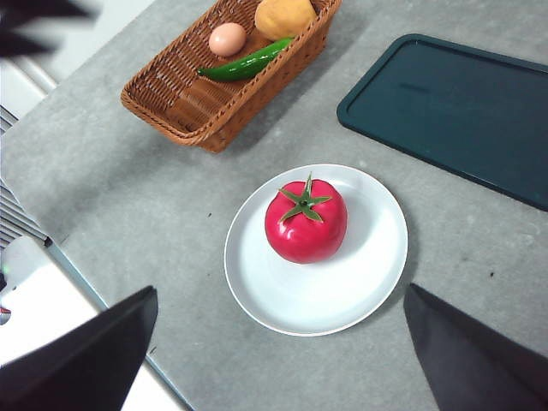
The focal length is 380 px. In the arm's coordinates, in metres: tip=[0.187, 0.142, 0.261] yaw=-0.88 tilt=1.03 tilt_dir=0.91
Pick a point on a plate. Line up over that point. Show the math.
Plate: at (342, 290)
Where the gripper would land: (381, 408)
Gap right in the picture ≈ -0.020 m
Gap up in the picture ≈ 0.098 m
Picture right, in the arm's axes = (cos(yaw), sin(yaw)) = (cos(-0.88), sin(-0.88)) = (0.637, -0.771)
Picture up, in the arm's axes = (-sin(yaw), cos(yaw)) = (0.771, 0.637)
Move = gap right × picture right + gap up × picture up = -0.020 × (0.637, -0.771) + 0.098 × (0.771, 0.637) = (0.063, 0.078) m
New position = tip + move = (0.187, 0.142) + (0.063, 0.078) = (0.250, 0.220) m
Distance to move = √(0.063² + 0.078²) = 0.100 m
Lined up before moving (within 0.02 m)? 0.100 ≥ 0.02, so no
